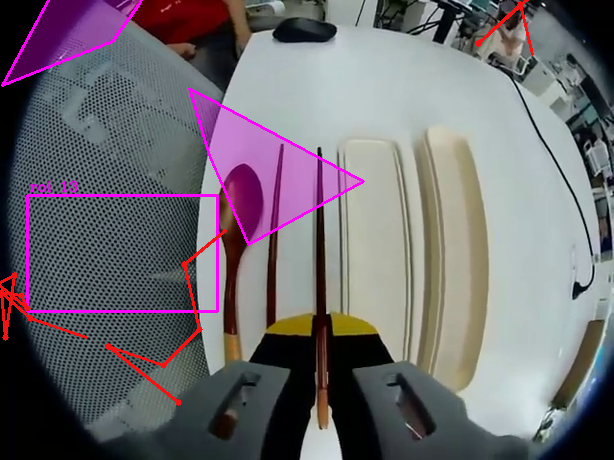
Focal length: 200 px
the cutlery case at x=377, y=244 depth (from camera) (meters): 0.15
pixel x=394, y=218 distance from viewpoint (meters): 0.15
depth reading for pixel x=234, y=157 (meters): 0.17
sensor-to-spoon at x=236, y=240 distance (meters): 0.15
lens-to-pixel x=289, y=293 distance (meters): 0.14
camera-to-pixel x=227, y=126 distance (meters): 0.18
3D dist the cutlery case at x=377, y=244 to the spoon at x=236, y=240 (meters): 0.11
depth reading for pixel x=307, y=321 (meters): 0.10
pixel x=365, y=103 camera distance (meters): 0.18
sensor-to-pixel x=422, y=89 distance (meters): 0.19
